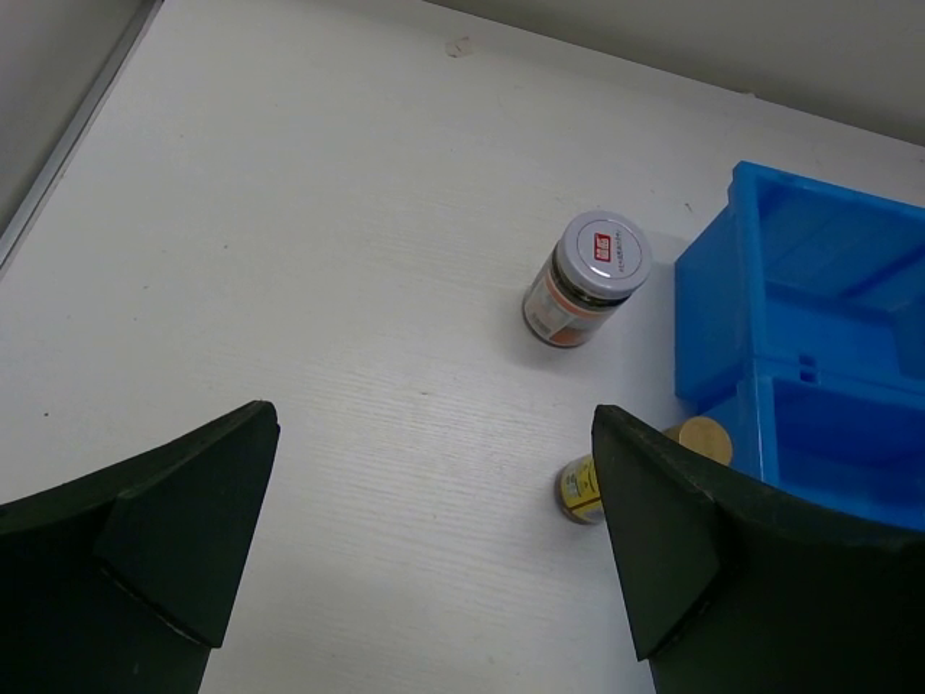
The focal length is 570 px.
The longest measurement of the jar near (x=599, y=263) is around 10 centimeters.
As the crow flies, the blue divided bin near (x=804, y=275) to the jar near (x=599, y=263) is 24 centimeters.
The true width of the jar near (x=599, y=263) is 6 centimeters.
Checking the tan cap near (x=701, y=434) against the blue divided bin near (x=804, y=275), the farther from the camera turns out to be the blue divided bin.
